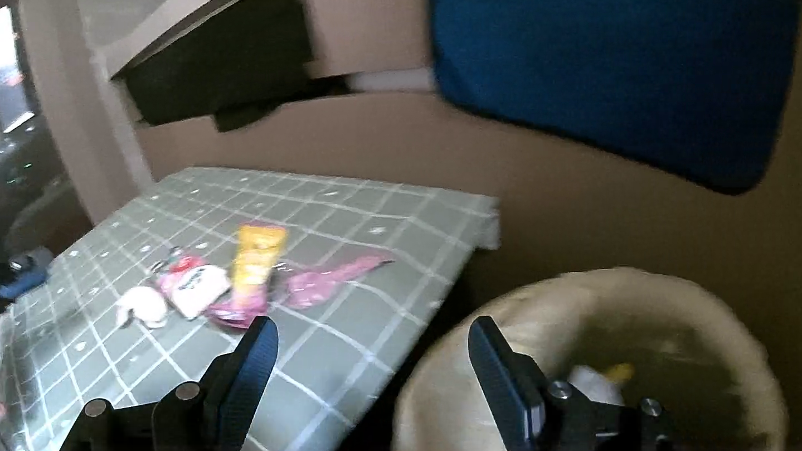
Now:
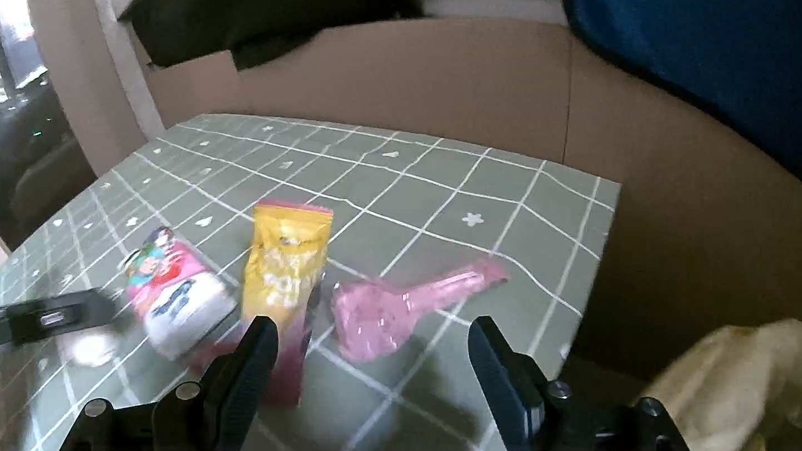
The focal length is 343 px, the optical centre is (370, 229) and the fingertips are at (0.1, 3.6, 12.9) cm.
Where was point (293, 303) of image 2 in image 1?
[262, 281]
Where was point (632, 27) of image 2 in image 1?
[480, 85]
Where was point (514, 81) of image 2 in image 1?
[411, 135]
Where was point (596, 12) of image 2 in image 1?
[455, 81]
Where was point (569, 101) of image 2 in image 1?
[449, 145]
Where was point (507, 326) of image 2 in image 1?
[391, 288]
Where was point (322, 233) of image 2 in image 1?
[281, 241]
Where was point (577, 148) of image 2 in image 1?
[459, 177]
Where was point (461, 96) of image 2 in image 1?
[378, 149]
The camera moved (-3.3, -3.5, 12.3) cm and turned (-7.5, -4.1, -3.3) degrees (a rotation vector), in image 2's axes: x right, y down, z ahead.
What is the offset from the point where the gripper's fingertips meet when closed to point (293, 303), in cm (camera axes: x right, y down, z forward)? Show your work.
Match in image 1: (262, 281)
Lens distortion: small
With the camera's turn undone = (262, 281) rotated by (7.5, 4.1, 3.3) degrees = (288, 230)
Parallax in y = 230 − 303 = -73 px
Pixels from centre = 230 − 229 = 1 px
Depth = (focal length × move down − pixels from centre × move ahead) ÷ parallax = (343 × (-3.5) − 1 × 12.3) ÷ (-73) = (-1200.5 − 12.3) ÷ (-73) = -1212.8 ÷ (-73) = 16.6 cm
Right of the camera ≈ -3.9 cm
Down from the camera ≈ 3.7 cm
Offset = (right, down, depth) − fingertips = (-3.9, 3.7, 16.6) − (0.1, 3.6, 12.9) = (-4.0, 0.1, 3.7) cm
Between the fingers? no
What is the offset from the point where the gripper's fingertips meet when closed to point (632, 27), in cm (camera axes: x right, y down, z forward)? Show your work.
Match in image 1: (480, 85)
Lens distortion: too large to triangulate
Estimated depth ≈ 14.0 cm
Right of the camera ≈ 16.6 cm
Down from the camera ≈ -12.8 cm
Offset = (right, down, depth) − fingertips = (16.6, -12.8, 14.0) − (0.1, 3.6, 12.9) = (16.5, -16.4, 1.1) cm
Between the fingers? no
